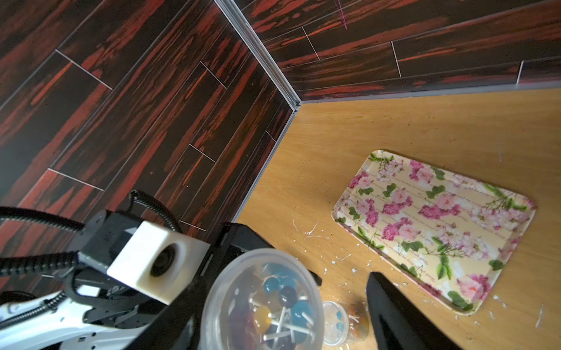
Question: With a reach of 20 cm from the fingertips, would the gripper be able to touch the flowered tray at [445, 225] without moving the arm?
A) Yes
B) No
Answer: B

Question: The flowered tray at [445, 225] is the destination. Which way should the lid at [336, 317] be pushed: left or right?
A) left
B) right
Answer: B

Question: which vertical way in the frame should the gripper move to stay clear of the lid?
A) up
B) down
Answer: A

